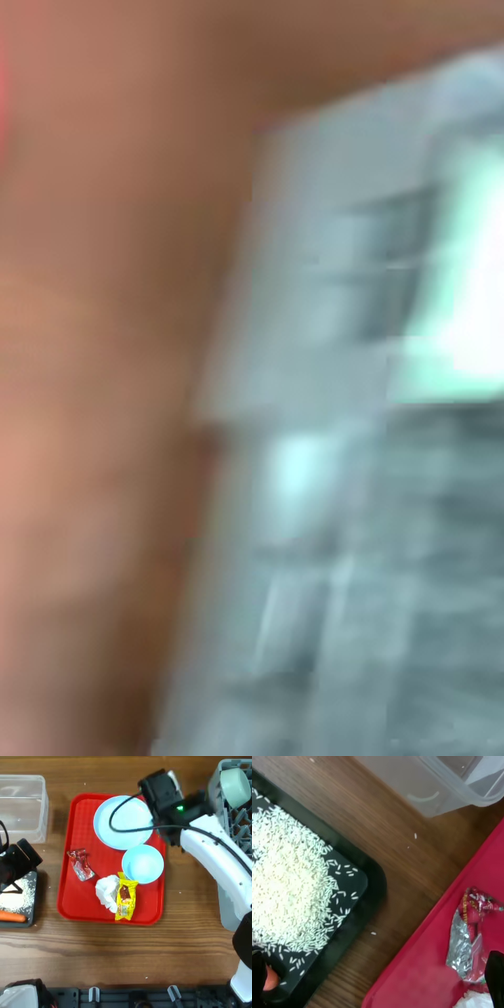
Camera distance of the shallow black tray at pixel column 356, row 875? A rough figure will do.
Around 0.24 m.

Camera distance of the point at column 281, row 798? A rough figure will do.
Around 0.21 m.

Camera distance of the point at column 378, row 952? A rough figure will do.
Around 0.26 m.

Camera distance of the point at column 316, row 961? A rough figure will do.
Around 0.24 m.

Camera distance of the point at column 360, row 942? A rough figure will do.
Around 0.25 m.

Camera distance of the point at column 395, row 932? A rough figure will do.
Around 0.26 m.

